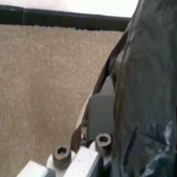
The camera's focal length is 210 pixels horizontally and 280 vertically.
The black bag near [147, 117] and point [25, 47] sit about 588 mm from each other.
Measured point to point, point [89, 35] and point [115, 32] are 92 mm apart.
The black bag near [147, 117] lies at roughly 79 mm from the camera.
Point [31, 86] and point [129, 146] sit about 549 mm from each other.
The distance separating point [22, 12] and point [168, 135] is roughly 606 mm.
